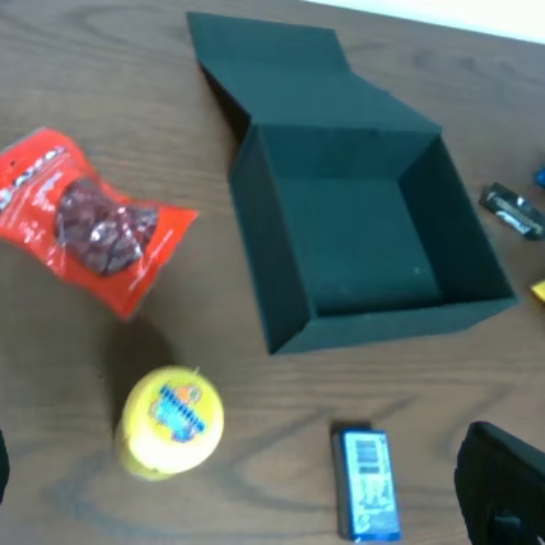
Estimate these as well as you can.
Operator: Project the fingertip-to-red snack packet vector onto the approach axis: how long is it (inches)? Answer in a sentence.
Robot: Along the tool axis, the red snack packet sits beyond the tool tip by 11.1in.
Operator: How should I move, left or right, to get my gripper in line with the red snack packet? Answer in a sentence.
Robot: For alignment with the red snack packet, the direction of travel is left.
